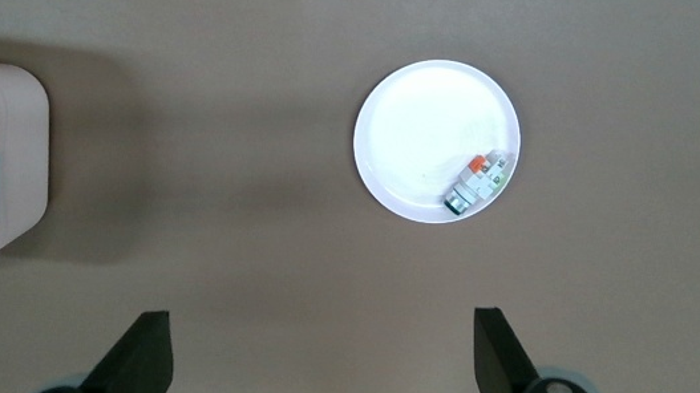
How much approach distance remains between the fingertips and the white plate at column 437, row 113? No need to be exact. Reply in plain English. That'd be 422 millimeters.
Find the left/right offset of the white plate relative to the tips of the gripper. No need to be exact. Reply in plain English. Just about 106 millimeters right.
My hand camera: how far up or down to the white plate from my aim? No need to be exact. Reply in plain English. 32 millimeters up relative to the gripper axis.
